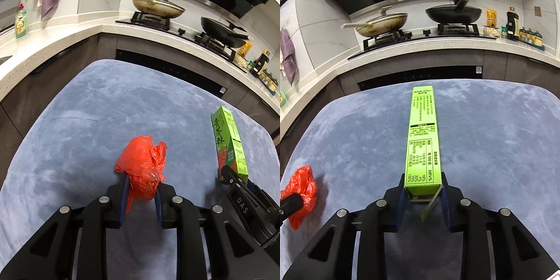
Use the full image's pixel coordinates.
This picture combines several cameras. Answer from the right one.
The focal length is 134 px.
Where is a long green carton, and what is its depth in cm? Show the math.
Position in the image: (423, 137)
Edge pixels: (406, 150), (439, 147)
Size in pixels = sqrt((439 - 406)**2 + (150 - 147)**2) = 33 px
Actual size ~ 2.7 cm
Depth = focal length * actual size / size in pixels = 134 * 2.7 / 33 = 11.0 cm
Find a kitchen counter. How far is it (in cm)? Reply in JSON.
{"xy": [444, 45], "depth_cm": 40.0}
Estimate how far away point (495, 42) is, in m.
0.356
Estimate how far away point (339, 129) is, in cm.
21.4
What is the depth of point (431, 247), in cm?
9.1
